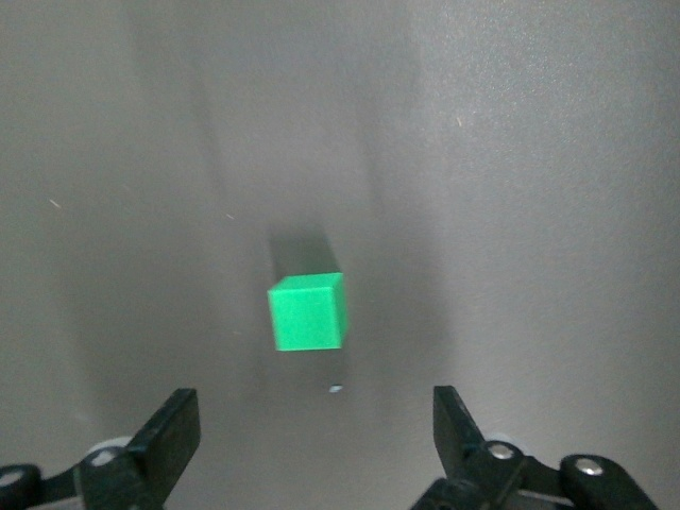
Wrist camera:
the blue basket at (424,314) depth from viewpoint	Can't see any blue basket
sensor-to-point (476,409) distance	10.0 inches
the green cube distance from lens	8.8 inches
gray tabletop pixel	(531,159)
